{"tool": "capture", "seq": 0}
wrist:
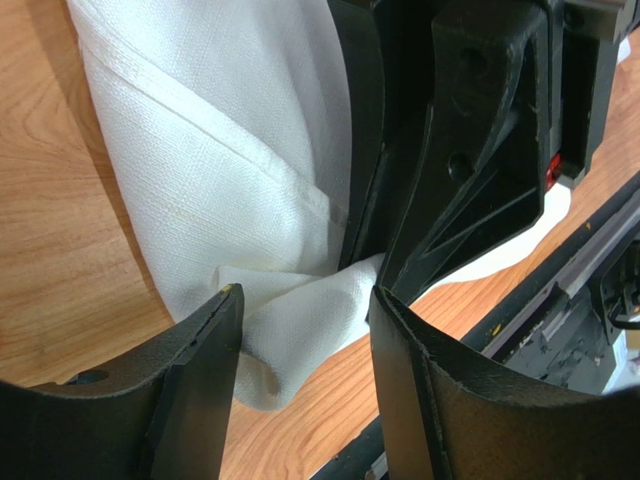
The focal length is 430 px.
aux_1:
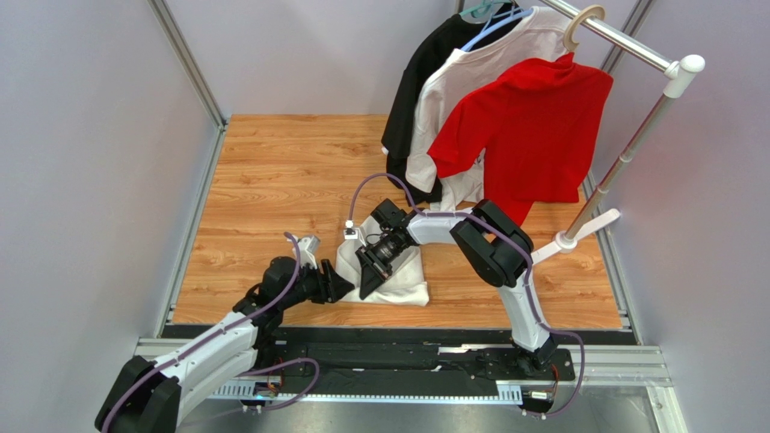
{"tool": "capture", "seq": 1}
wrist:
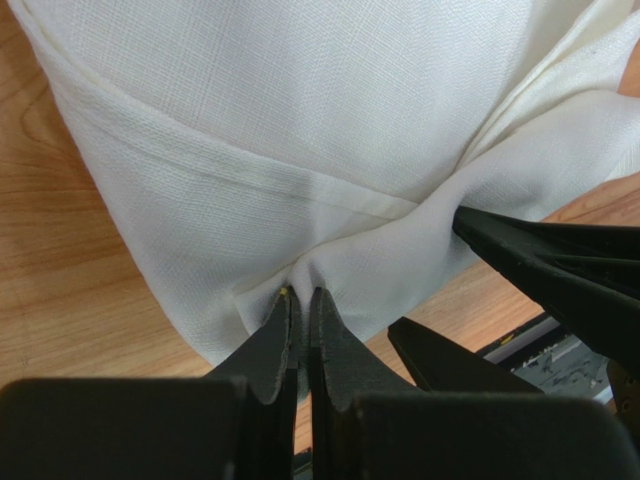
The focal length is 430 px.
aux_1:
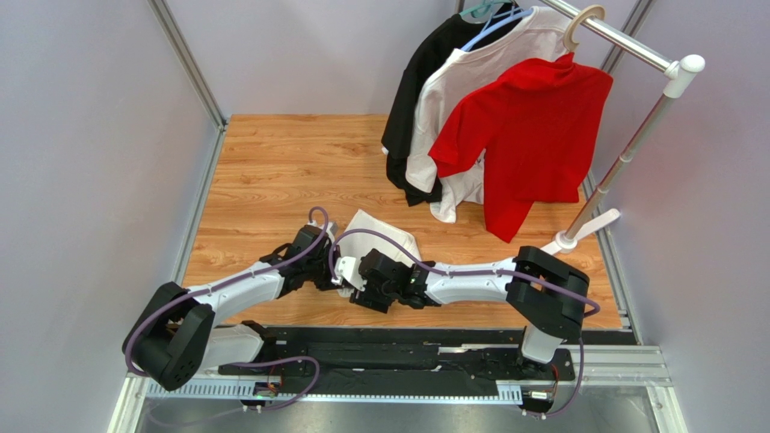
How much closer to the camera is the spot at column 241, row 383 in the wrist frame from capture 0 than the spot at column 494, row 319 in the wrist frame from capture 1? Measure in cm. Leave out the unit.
10.5
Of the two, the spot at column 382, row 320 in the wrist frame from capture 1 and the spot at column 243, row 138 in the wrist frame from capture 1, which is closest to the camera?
spot at column 243, row 138 in the wrist frame from capture 1
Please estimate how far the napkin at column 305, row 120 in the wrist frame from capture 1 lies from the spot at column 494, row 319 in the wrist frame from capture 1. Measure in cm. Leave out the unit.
18.5
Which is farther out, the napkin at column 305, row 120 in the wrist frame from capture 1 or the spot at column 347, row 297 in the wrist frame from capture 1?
spot at column 347, row 297 in the wrist frame from capture 1
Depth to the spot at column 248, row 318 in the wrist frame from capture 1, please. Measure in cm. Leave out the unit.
14.5
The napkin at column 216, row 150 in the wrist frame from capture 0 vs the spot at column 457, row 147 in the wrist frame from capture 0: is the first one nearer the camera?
nope
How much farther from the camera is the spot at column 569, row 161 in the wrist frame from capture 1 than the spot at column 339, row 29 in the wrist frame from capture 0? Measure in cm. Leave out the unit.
5.2
